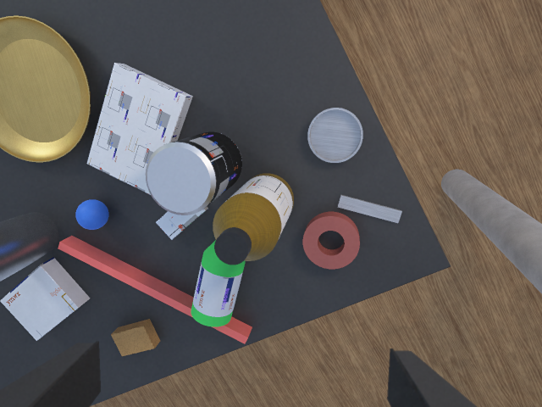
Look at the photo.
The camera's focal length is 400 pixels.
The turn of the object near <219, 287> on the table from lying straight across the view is 76 deg.
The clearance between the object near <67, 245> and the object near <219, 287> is 0.004 meters.
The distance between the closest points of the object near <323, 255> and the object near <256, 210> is 0.026 meters.
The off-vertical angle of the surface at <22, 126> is 90 deg.
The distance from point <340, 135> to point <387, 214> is 0.108 meters.
